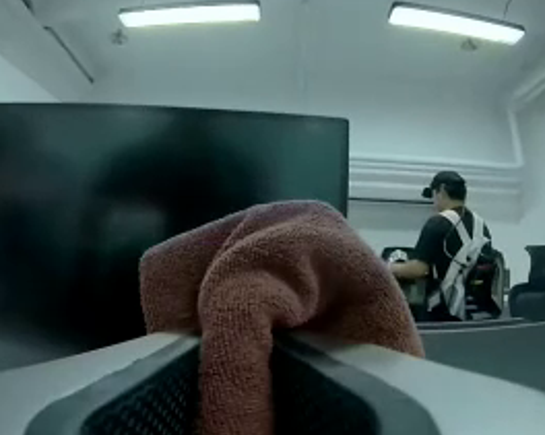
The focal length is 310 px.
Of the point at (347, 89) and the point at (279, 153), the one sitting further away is the point at (347, 89).
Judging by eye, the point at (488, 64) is 289 centimeters from the camera.
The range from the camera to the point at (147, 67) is 343 centimeters.
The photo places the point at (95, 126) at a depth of 27 centimeters.
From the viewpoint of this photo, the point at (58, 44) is 280 centimeters away.
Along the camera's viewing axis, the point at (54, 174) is 27 centimeters out.
